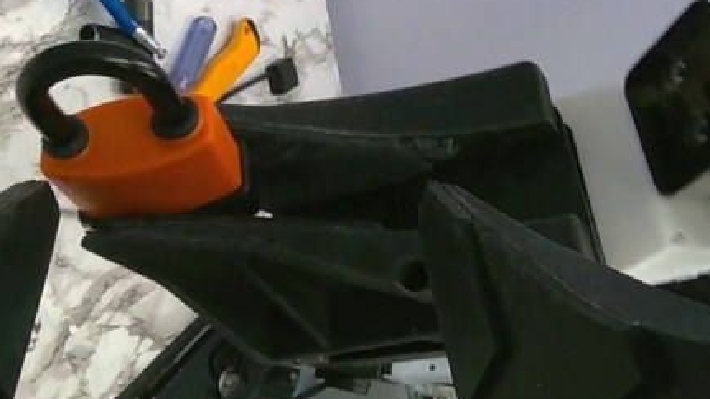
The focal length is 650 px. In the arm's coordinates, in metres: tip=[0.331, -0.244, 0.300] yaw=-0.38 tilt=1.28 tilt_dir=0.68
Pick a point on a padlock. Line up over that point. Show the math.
Padlock: pixel (155, 152)
Spot straight below the gripper: (199, 196)
Error right in the picture ≈ -0.017 m
Error up in the picture ≈ 0.010 m
Picture right, in the arm's axes = (cos(yaw), sin(yaw)) = (cos(-0.38), sin(-0.38)) = (0.929, -0.371)
Picture up, in the arm's axes = (-sin(yaw), cos(yaw)) = (0.371, 0.929)
Move = error right · picture right + error up · picture up = -0.017 · (0.929, -0.371) + 0.010 · (0.371, 0.929) = (-0.012, 0.016) m
Goal = tip + move = (0.331, -0.244) + (-0.012, 0.016) = (0.319, -0.228) m
Distance to move = √((-0.012)² + 0.016²) = 0.02000 m
Already lined up (within 0.02 m)? 0.02000 ≥ 0.02, so no
